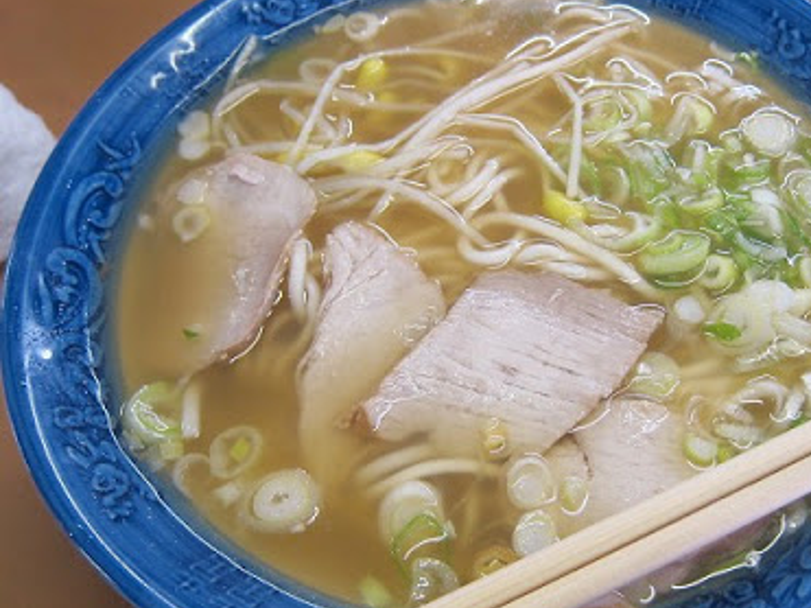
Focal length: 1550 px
Q: Give me the depth of the pork slice @ (512, 364).
A: Roughly 34.0 centimeters
Q: depth from camera for the point at (232, 499)
A: Roughly 32.2 centimeters
Q: Distance of the point at (224, 434) from the lens?
A: Roughly 33.3 centimeters
Q: Now find how far the pork slice @ (512, 364) is from the point at (440, 101).
A: Roughly 8.9 centimeters
Q: From the camera, how far is the point at (440, 101)?
A: Roughly 39.6 centimeters
Q: How far would I have to move to get from the point at (232, 499) to the point at (224, 434) in a straight line?
A: Roughly 1.7 centimeters
